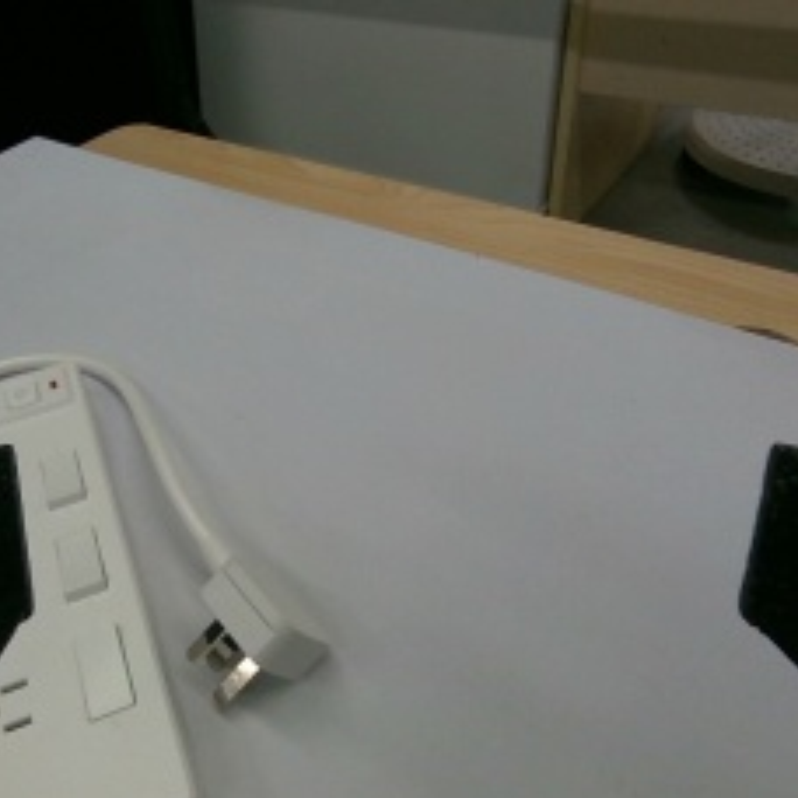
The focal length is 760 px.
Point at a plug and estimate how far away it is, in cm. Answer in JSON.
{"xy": [260, 638], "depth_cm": 21.9}
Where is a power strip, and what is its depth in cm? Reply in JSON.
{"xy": [61, 764], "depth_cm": 20.3}
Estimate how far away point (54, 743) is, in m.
0.207
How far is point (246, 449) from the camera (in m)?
0.324
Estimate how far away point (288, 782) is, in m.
0.218
